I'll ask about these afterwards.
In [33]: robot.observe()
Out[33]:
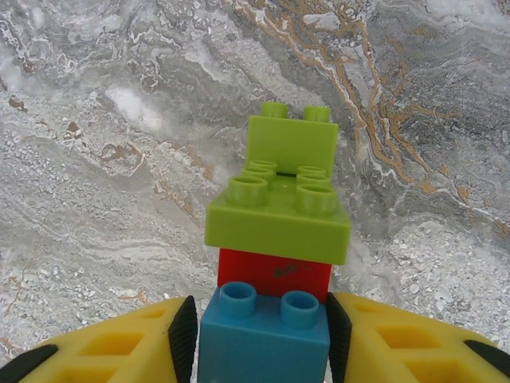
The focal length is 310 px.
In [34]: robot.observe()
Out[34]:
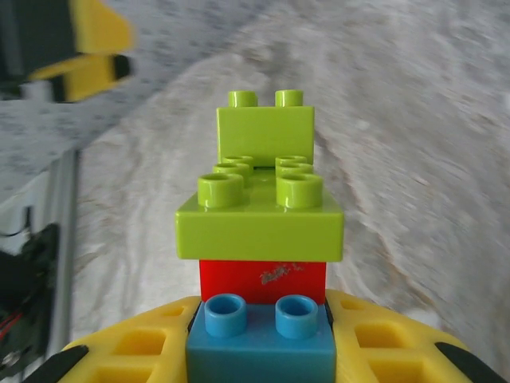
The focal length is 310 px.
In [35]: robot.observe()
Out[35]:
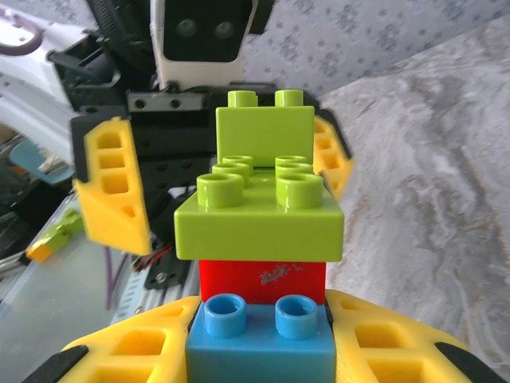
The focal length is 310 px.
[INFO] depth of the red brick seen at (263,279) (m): 0.074
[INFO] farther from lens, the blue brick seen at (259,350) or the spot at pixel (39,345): spot at pixel (39,345)
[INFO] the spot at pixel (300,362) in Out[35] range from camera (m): 0.063
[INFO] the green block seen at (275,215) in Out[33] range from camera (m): 0.068
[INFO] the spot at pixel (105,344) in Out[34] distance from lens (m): 0.065
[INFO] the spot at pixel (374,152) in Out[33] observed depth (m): 0.138
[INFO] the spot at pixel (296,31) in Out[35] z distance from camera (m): 0.583
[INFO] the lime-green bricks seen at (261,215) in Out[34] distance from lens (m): 0.064
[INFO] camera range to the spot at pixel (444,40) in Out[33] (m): 0.135
